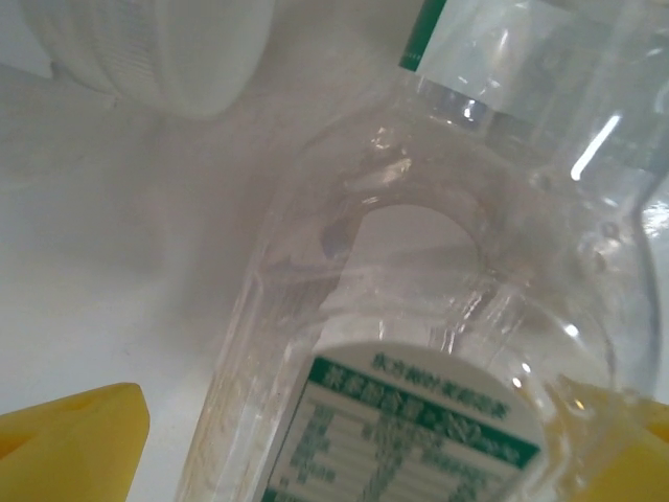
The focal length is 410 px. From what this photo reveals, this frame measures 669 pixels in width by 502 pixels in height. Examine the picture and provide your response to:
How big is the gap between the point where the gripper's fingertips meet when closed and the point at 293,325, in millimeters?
31

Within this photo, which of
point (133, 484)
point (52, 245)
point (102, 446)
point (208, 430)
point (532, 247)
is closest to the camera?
point (102, 446)

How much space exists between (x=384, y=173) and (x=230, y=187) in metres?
0.038

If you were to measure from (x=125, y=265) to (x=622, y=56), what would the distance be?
0.426ft

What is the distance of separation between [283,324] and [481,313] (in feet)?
0.177

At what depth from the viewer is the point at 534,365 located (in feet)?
0.343

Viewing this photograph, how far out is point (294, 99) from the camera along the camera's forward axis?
0.091 meters

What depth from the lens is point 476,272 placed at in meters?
0.104

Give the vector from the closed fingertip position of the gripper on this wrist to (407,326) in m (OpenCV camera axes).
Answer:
(0.017, -0.015, 0.014)

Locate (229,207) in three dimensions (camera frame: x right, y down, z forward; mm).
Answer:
(-27, -11, 106)

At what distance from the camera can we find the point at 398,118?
89 millimetres

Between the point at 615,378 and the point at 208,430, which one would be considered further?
the point at 208,430

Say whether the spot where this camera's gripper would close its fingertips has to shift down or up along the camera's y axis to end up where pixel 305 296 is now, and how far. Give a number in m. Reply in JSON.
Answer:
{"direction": "up", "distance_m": 0.022}

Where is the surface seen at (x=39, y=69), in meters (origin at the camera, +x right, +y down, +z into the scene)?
(-0.072, -0.044, 0.099)

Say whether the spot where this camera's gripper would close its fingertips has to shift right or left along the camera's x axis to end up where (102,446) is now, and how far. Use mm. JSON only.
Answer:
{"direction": "left", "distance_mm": 46}

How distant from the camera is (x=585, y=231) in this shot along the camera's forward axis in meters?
0.095

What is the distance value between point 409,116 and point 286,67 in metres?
0.028

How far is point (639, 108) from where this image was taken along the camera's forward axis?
7.9 centimetres

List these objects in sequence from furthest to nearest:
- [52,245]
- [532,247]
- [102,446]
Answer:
[52,245] → [532,247] → [102,446]

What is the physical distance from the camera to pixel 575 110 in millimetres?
81

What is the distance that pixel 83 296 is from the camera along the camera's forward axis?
0.129 metres

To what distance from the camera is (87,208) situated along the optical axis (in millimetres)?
114

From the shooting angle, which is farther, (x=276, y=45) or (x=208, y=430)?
(x=208, y=430)

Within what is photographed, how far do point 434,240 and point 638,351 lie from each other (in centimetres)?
6.1

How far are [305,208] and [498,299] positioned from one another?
0.174 feet

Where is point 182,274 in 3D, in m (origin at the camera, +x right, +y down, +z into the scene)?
(-0.044, 0.007, 0.118)

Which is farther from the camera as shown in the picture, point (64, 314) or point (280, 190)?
point (64, 314)
